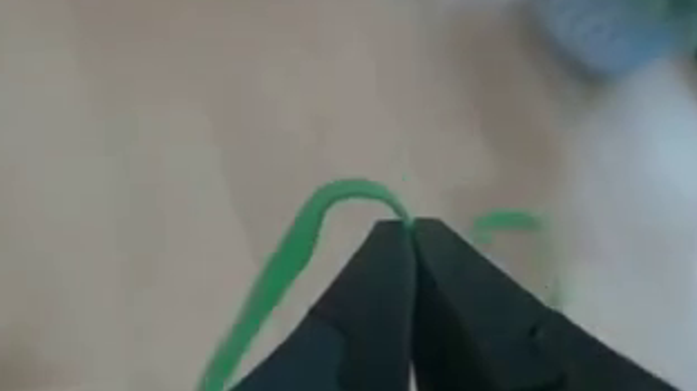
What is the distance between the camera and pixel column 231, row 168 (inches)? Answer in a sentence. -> The estimated depth of pixel column 231, row 168 from the camera is 11.3 inches.
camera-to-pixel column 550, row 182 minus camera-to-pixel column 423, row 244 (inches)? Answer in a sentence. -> Subtracting the depth of pixel column 423, row 244 from that of pixel column 550, row 182 gives 10.9 inches.
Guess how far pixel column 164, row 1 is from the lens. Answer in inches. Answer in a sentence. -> Pixel column 164, row 1 is at a depth of 12.6 inches.
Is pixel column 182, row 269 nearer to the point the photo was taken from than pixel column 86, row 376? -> no
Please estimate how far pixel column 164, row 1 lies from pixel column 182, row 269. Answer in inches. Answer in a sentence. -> A string stretched from pixel column 164, row 1 to pixel column 182, row 269 would measure 5.2 inches.
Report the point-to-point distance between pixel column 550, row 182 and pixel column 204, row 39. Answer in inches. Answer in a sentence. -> Pixel column 204, row 39 lies at a distance from pixel column 550, row 182 of about 7.4 inches.
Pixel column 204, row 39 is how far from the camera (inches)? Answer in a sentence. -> In this image, the depth of pixel column 204, row 39 is roughly 12.5 inches.
